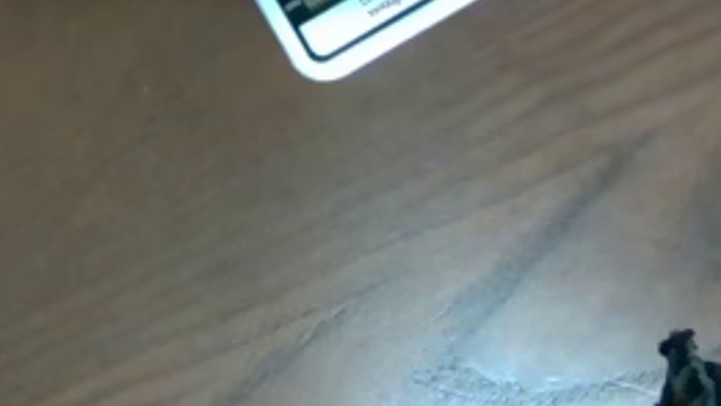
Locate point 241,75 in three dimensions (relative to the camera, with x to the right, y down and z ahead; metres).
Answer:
(-0.041, -0.043, 0.300)

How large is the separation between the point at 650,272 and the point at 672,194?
1.02 inches

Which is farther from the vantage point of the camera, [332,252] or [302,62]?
[332,252]

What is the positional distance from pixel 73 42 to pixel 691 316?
223 mm

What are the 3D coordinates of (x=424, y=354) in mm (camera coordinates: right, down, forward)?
(20, 49, 309)

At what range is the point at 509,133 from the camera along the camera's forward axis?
304 millimetres

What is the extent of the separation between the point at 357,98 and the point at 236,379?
103 mm

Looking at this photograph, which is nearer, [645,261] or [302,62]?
[302,62]

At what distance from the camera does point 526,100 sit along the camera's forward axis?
30.4 cm

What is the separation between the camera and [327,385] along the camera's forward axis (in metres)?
0.308

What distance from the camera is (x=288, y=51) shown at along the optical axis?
0.932ft

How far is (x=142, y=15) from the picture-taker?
29.7 centimetres

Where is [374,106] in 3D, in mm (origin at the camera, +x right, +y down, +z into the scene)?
(4, -33, 302)

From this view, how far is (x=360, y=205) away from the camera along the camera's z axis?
11.98 inches

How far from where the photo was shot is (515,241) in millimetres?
307

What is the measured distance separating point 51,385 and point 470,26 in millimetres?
187

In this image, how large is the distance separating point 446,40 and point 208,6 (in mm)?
81

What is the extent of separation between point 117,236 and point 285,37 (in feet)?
0.294

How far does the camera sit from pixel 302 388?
30.8cm

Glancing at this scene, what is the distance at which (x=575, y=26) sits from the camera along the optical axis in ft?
0.993
